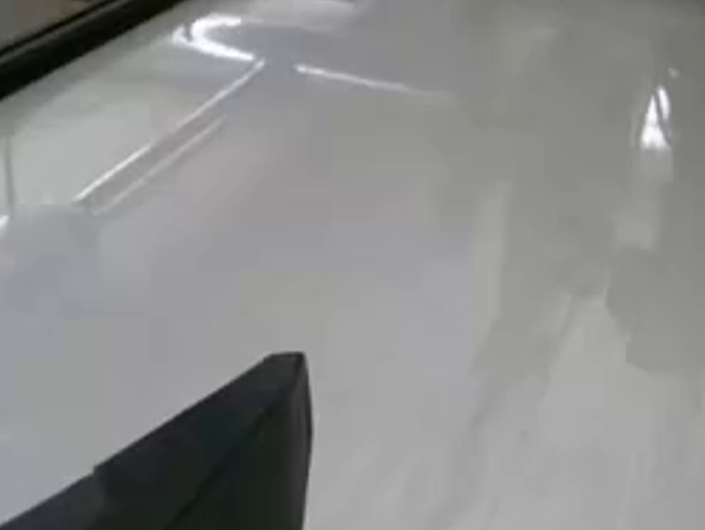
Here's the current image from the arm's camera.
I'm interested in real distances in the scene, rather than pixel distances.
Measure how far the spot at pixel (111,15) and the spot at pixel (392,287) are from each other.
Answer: About 31.2 centimetres
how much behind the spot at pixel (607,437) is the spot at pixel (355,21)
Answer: About 30.8 centimetres
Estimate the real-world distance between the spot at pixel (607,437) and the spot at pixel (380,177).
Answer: About 18.3 centimetres
